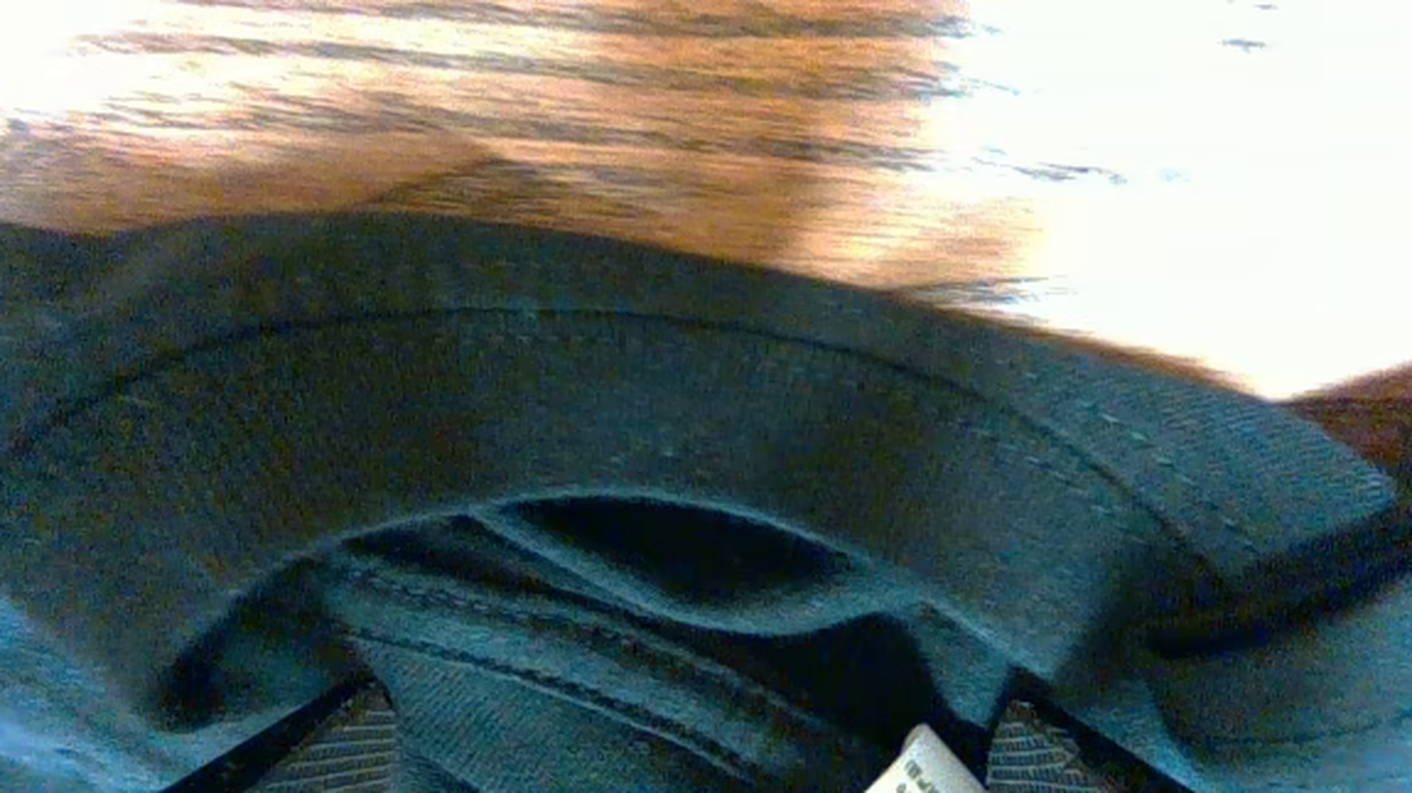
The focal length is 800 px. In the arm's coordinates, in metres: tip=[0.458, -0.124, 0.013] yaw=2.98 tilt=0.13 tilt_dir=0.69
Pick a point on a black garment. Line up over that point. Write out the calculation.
Black garment: pixel (691, 506)
Spot straight below the gripper: (695, 681)
Gap right in the picture ≈ -0.001 m
Gap up in the picture ≈ 0.024 m
Picture right, in the arm's axes = (cos(yaw), sin(yaw)) = (cos(2.98), sin(2.98)) = (-0.987, 0.161)
Picture up, in the arm's axes = (-sin(yaw), cos(yaw)) = (-0.161, -0.987)
Move = gap right × picture right + gap up × picture up = -0.001 × (-0.987, 0.161) + 0.024 × (-0.161, -0.987) = (-0.003, -0.024) m
Target = tip + move = (0.458, -0.124) + (-0.003, -0.024) = (0.455, -0.148) m
Distance to move = √((-0.003)² + (-0.024)²) = 0.024 m
Lined up before moving (within 0.02 m)? 0.024 ≥ 0.02, so no
